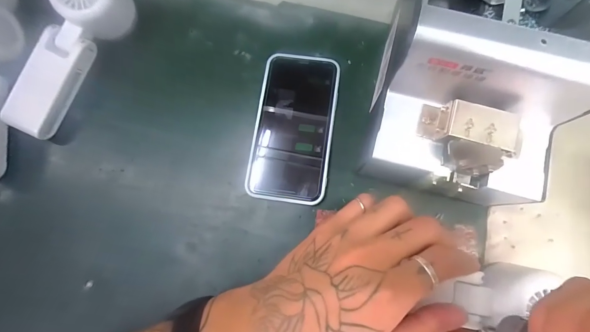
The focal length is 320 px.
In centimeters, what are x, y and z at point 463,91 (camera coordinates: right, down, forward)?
(12.4, -5.5, 22.8)

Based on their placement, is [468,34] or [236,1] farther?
[236,1]

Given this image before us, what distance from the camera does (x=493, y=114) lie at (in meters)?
0.20

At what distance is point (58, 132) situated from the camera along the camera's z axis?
0.32 meters

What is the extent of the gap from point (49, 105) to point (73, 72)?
0.117ft

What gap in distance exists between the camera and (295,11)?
1.102ft

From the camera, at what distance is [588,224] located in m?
0.28

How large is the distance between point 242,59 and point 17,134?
22.2 cm

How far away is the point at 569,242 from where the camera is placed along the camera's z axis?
280 millimetres

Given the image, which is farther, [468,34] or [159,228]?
[159,228]

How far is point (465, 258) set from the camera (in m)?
0.21

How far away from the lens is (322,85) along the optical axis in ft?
1.03

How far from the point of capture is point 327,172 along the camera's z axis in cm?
30.0

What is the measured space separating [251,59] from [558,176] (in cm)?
32.2

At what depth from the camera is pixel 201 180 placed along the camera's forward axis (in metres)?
0.31

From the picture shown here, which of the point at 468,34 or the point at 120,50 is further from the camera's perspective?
the point at 120,50

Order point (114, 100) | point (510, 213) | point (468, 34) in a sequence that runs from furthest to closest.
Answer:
point (114, 100), point (510, 213), point (468, 34)

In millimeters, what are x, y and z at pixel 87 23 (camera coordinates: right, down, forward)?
(-193, -134, 307)

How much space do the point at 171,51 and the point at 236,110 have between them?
0.306ft

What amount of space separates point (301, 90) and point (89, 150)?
0.22m

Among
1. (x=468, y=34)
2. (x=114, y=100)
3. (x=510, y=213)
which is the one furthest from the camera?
(x=114, y=100)

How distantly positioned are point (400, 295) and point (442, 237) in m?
0.05

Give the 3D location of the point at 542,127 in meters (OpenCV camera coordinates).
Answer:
(0.179, -0.027, 0.221)
